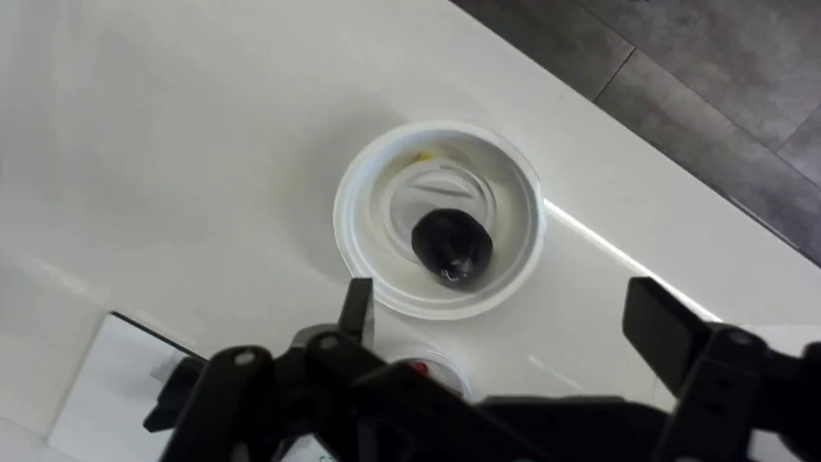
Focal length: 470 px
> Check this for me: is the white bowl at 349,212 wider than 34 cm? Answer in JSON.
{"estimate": false}
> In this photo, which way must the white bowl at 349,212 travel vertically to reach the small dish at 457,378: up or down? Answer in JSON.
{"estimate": "down"}
